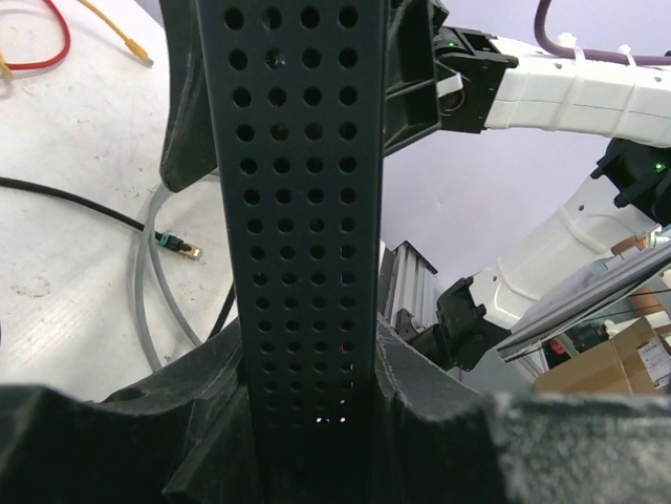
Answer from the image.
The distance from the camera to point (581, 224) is 0.46 m.
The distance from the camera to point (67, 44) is 0.52 m.
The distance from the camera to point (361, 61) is 0.07 m.
